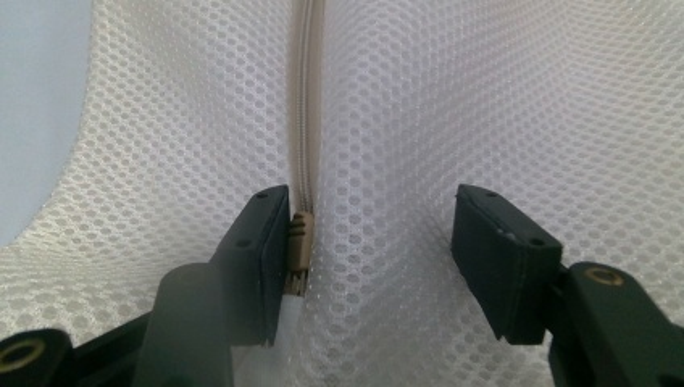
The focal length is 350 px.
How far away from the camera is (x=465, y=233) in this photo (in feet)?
0.301

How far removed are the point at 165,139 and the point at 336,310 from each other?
9.2 centimetres

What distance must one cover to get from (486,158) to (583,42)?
9.2 centimetres

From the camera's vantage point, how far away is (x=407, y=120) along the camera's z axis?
0.124 meters

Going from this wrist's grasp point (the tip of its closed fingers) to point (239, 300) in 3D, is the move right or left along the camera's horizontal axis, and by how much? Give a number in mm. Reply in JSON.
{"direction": "left", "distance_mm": 30}

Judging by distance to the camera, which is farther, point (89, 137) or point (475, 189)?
point (89, 137)

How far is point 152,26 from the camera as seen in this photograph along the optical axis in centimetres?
14.9

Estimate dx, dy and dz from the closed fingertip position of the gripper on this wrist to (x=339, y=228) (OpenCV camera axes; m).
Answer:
(-0.009, 0.003, -0.016)

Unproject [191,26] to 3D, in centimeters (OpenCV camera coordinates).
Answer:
(-6.1, -6.8, 14.2)

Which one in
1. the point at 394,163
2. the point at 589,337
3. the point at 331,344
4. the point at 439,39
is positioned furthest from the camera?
the point at 439,39

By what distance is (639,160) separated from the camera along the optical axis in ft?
0.421

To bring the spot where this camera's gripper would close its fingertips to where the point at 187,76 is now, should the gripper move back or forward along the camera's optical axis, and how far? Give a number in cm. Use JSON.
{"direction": "forward", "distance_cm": 2.8}

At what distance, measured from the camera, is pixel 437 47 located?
14.4cm

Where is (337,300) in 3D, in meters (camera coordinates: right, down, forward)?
(-0.001, 0.028, 0.090)

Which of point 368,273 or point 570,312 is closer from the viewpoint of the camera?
point 570,312

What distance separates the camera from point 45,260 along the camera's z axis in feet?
0.335

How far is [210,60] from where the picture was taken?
5.42 inches

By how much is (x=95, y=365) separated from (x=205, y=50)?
4.66 inches

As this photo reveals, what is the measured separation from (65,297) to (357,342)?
0.250ft

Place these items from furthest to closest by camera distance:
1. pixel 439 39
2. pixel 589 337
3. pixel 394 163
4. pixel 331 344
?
pixel 439 39 > pixel 394 163 > pixel 331 344 > pixel 589 337

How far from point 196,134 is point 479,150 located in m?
0.108

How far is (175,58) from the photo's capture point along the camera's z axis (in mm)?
144

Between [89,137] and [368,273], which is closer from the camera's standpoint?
[368,273]

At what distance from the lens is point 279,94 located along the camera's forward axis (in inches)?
5.20

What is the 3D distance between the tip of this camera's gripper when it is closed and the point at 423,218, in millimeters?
17

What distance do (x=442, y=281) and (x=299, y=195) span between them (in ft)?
0.165

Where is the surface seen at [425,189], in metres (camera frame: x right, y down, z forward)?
(0.027, -0.001, 0.114)
